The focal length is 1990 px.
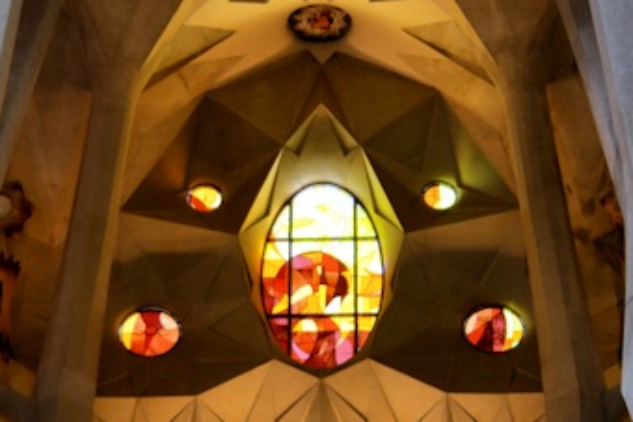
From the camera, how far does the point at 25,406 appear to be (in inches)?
783

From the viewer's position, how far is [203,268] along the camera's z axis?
73.9ft

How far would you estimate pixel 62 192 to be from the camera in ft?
73.1

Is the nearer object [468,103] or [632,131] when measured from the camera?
[632,131]

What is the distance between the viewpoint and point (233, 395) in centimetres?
2161

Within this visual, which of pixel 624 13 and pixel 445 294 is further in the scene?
pixel 445 294

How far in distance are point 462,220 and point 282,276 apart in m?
2.17

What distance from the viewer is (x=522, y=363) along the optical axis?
21.7m

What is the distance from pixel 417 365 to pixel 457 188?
248cm

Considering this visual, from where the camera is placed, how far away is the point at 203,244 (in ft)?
74.4

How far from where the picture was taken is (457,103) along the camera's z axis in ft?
76.4

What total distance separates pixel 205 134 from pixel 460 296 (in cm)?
364

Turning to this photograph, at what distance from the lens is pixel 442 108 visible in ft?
77.1

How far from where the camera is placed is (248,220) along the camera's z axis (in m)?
23.0

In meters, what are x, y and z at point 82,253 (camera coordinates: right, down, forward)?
(-2.38, 0.44, 20.15)

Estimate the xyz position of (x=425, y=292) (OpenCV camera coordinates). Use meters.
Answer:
(1.22, 0.92, 22.29)

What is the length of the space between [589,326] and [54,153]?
20.8ft

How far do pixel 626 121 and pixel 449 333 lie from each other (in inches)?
299

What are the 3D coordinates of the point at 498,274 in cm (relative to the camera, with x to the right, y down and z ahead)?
(205, 72, 2245)

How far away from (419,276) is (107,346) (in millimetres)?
3605

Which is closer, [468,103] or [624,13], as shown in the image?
[624,13]
